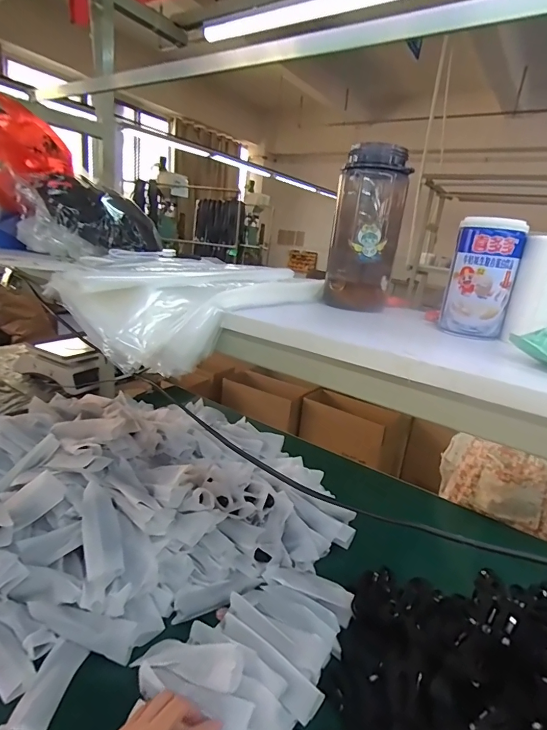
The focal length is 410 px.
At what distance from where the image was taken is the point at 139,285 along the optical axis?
0.480 metres

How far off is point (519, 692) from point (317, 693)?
231 millimetres

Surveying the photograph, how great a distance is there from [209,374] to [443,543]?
1.811 metres

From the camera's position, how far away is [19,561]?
59.4 cm

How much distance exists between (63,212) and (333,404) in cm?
188.9

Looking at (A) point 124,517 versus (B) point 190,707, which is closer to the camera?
(B) point 190,707

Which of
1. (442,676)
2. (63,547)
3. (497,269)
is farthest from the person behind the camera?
(63,547)

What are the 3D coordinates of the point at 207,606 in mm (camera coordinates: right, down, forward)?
(-103, 378, 641)

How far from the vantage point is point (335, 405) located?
236.9 cm

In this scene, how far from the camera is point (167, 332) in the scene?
1.412ft

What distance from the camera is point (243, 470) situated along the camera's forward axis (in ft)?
2.725

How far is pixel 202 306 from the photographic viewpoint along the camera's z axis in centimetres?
43.9

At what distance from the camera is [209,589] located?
0.653m

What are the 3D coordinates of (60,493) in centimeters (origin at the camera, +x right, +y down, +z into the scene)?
(-34.0, 20.5, 65.4)

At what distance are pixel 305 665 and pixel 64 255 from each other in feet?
2.551

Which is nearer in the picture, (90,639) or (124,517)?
(90,639)

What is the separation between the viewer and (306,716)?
492 mm

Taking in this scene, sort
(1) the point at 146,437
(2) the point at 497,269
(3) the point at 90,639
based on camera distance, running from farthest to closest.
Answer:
1. (1) the point at 146,437
2. (3) the point at 90,639
3. (2) the point at 497,269

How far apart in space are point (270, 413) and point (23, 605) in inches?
79.19

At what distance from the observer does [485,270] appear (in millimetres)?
424

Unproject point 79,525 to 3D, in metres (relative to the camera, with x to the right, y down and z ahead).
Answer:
(-0.308, 0.254, 0.651)

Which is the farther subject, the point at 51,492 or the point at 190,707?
the point at 51,492

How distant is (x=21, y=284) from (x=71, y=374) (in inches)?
18.08
